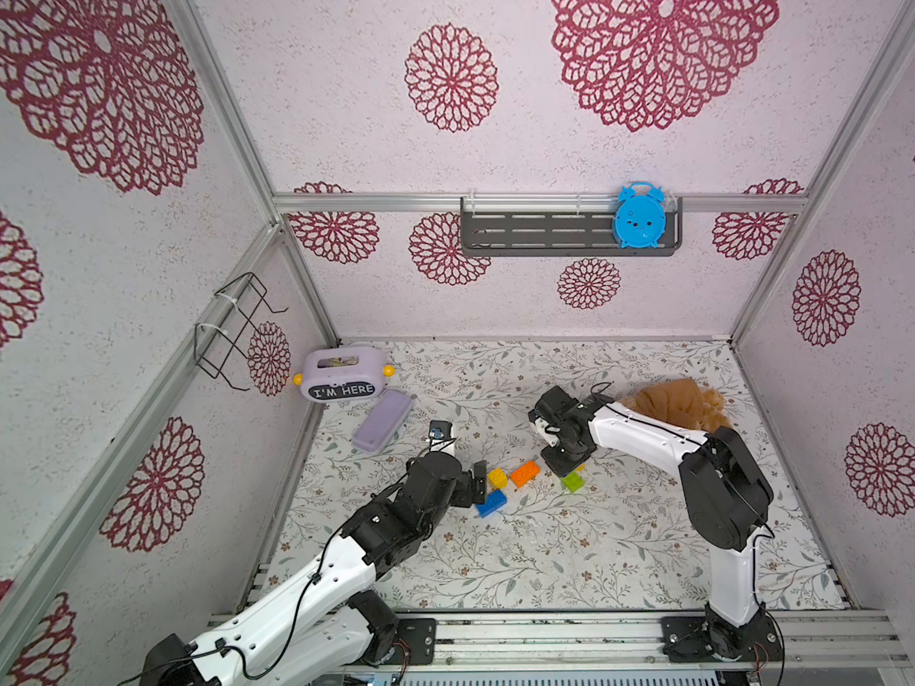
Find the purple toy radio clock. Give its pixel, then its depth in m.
(350, 373), 1.040 m
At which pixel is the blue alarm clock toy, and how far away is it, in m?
(639, 217), 0.904 m
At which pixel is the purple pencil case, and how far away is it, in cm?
(377, 428), 101.1 cm
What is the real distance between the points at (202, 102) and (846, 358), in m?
1.328
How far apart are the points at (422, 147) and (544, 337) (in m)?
0.596
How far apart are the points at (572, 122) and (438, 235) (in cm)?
38.9
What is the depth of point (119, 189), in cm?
60.0
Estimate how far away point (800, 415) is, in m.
1.017
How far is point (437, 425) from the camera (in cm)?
68.3
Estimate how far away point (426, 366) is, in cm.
118.1
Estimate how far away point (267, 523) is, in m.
0.946
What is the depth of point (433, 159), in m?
0.891
